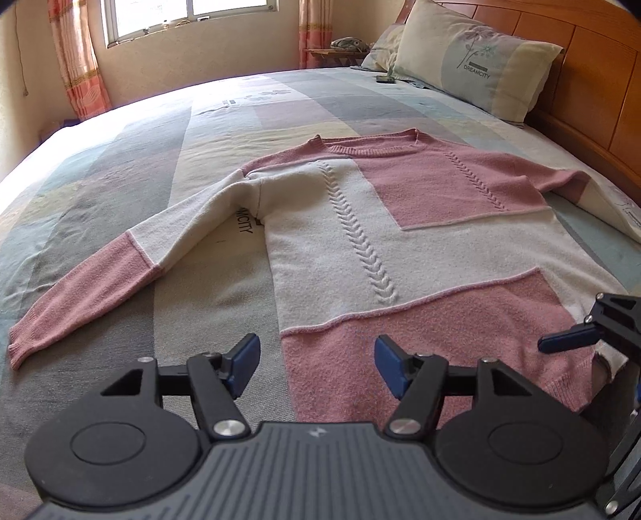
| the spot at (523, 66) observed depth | 23 in |
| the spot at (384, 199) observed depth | 15 in |
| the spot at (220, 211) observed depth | 13 in |
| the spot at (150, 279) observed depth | 11 in |
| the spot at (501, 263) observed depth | 12 in |
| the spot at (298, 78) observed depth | 43 in |
